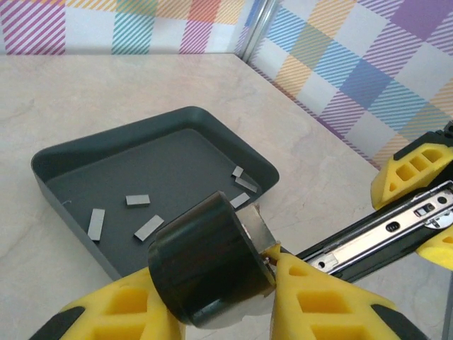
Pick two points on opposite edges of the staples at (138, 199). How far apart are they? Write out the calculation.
Physical size ≈ 2.6 cm
Edges: (126, 200), (149, 199)
Size in pixels = √((149 - 126)² + (200 - 199)²) = 23 px
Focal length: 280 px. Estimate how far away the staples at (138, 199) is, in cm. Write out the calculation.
Distance from the camera = focal length · physical size / size in pixels = 280 · 2.6 / 23 = 31.7 cm
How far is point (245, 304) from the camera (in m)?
0.074
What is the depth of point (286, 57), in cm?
78.3
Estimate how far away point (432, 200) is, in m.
0.181
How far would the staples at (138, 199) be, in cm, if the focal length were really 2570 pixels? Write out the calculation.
Distance from the camera = focal length · physical size / size in pixels = 2570 · 2.6 / 23 = 290.5 cm
